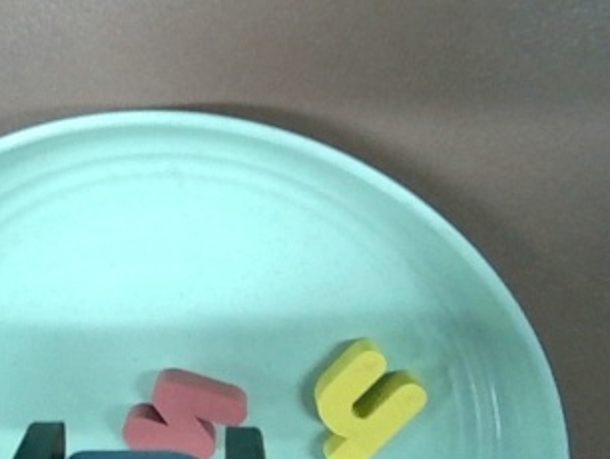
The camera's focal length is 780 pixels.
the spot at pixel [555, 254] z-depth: 0.211 m
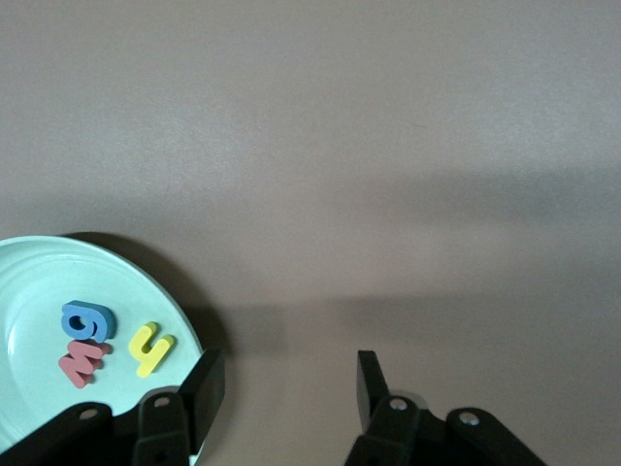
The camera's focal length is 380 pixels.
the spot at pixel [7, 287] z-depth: 0.256 m
